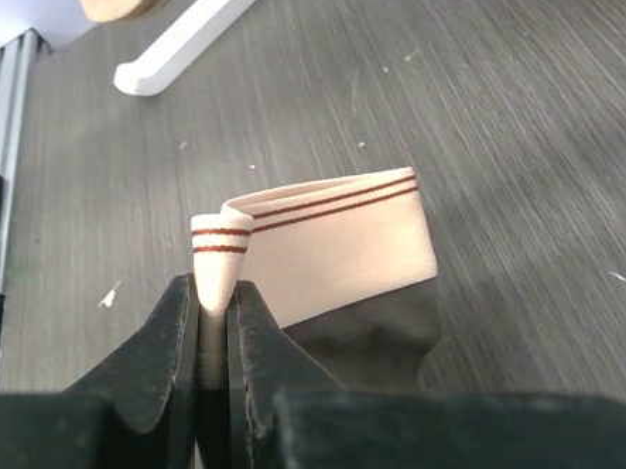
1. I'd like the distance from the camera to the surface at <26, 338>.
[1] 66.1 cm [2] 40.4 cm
2
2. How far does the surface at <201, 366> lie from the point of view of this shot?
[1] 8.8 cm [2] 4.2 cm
1
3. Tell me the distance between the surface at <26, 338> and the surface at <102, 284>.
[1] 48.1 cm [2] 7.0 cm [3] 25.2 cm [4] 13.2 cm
2
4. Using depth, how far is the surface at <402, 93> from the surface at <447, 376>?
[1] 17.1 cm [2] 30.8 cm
1
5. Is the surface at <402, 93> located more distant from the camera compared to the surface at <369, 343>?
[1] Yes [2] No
1
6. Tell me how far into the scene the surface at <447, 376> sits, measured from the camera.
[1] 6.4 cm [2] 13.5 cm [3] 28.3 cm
3
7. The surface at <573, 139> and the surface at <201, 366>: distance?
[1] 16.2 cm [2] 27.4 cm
2
